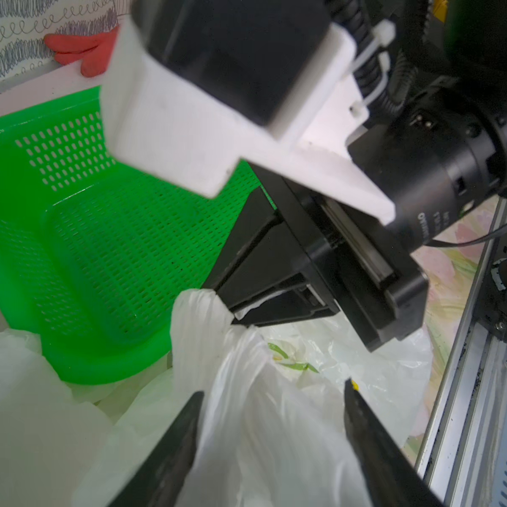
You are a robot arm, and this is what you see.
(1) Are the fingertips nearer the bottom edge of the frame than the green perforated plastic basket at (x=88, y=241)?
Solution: yes
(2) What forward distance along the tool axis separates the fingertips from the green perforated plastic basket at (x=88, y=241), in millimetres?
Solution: 241
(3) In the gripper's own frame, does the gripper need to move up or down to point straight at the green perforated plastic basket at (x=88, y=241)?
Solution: down
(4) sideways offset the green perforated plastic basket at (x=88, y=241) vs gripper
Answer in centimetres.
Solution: left: 22.1
